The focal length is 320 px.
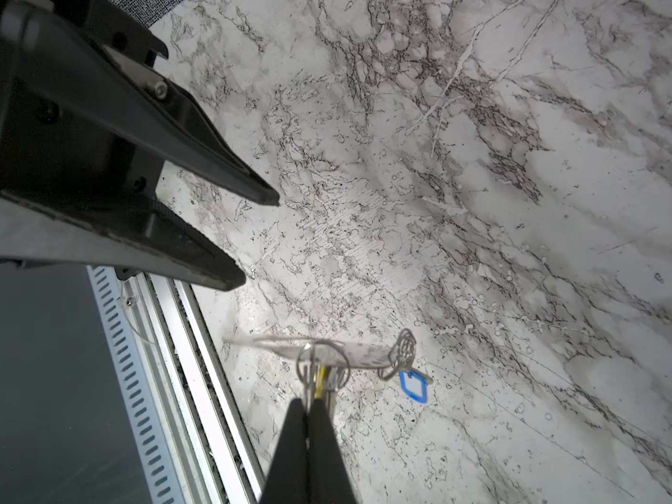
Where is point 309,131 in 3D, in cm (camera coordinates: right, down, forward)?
(-3.7, -14.6, 40.6)

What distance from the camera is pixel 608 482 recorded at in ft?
0.975

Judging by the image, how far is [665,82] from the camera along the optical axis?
34.2 cm

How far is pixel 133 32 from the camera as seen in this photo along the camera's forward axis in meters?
0.116

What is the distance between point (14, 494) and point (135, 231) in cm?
53.9

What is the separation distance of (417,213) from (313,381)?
0.284m

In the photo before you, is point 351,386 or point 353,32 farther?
point 353,32

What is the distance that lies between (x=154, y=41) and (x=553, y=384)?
38.7 cm

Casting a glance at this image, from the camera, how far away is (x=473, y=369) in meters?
0.328

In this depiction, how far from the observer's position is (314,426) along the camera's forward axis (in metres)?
0.081

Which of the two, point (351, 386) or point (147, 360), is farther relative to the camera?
point (147, 360)

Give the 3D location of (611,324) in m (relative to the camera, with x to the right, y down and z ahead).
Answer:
(0.248, 0.061, 0.315)

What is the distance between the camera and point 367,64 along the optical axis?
0.407 metres

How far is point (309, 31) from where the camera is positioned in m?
0.433

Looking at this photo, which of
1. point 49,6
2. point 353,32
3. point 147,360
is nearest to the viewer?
point 49,6

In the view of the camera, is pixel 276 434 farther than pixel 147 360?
No

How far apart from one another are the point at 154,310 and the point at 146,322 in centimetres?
1.6

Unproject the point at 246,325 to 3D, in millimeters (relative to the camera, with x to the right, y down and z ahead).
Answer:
(-108, 81, 375)

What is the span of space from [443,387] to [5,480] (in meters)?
0.565

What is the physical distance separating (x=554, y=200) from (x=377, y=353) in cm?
23.2

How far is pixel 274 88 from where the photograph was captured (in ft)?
1.401

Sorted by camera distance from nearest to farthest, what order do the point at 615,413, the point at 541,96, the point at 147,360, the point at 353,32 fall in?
the point at 615,413 < the point at 541,96 < the point at 147,360 < the point at 353,32

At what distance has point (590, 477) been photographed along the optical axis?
0.984ft
